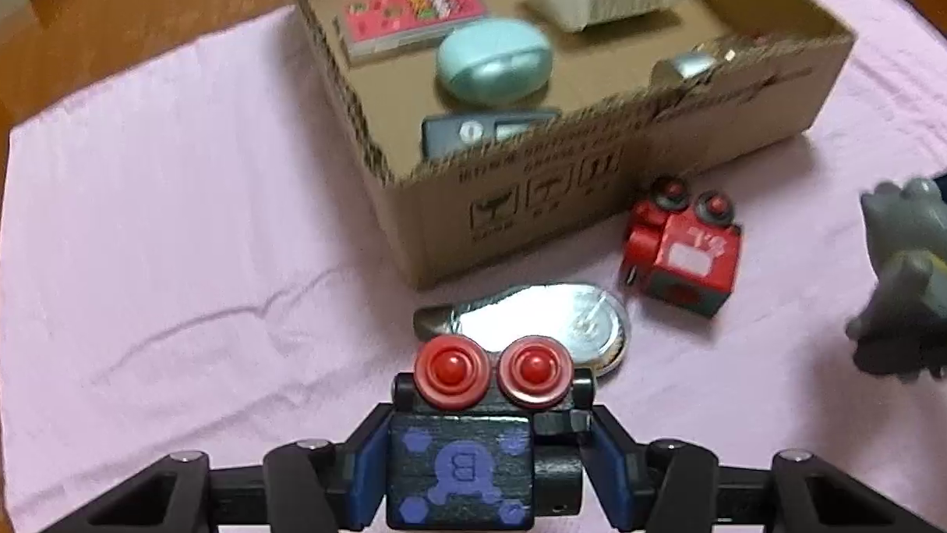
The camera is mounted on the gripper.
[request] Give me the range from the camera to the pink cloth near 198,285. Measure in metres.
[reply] 0.248 m.
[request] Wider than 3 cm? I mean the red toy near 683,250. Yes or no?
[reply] Yes.
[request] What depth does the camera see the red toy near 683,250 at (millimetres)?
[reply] 230 mm.
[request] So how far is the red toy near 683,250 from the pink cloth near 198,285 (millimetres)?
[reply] 218 mm.
